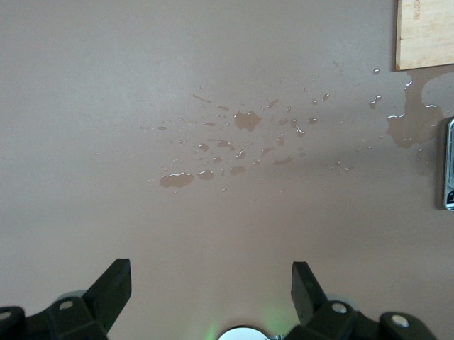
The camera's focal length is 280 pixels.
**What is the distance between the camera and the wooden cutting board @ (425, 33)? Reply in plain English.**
Around 20 in.

